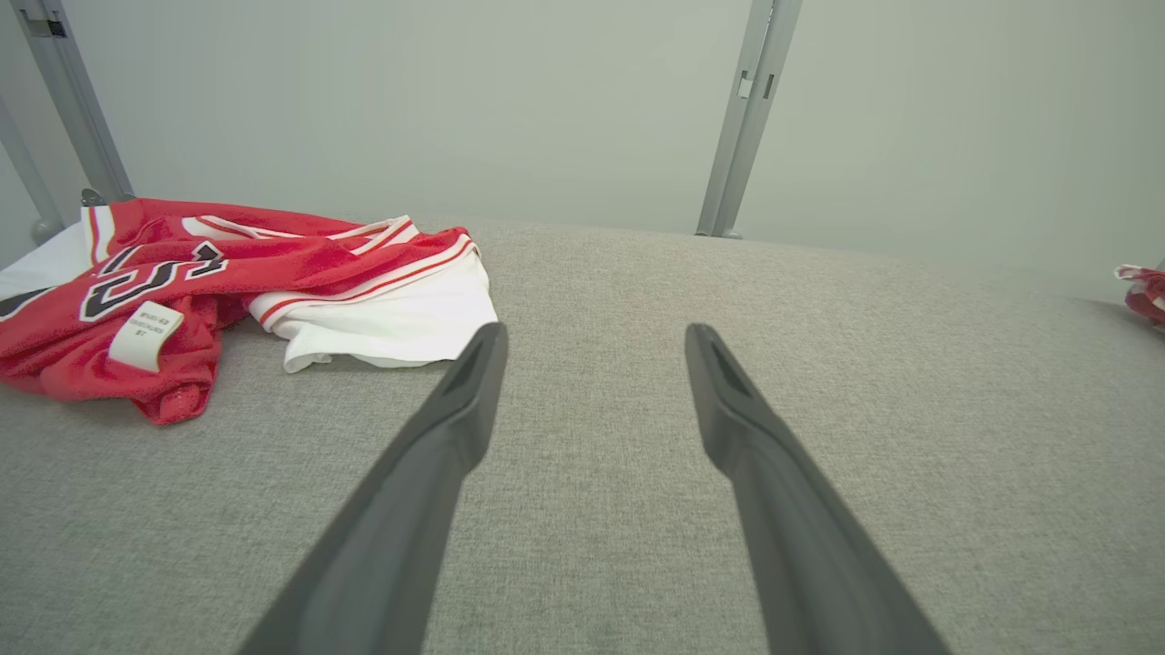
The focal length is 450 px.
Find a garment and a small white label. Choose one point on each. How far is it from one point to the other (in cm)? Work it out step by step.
Garment: at (369, 292), depth ≈ 27.9 cm
Small white label: at (151, 324), depth ≈ 19.5 cm
Gap across the image ≈ 6.6 cm
Depth gap = 27.9 − 19.5 = 8.4 cm
Distance = √(gap across the image² + depth gap²) = √(6.6² + 8.4²) = 10.7 cm
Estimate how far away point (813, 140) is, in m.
0.628
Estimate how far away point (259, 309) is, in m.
0.243
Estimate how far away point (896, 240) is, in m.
0.723
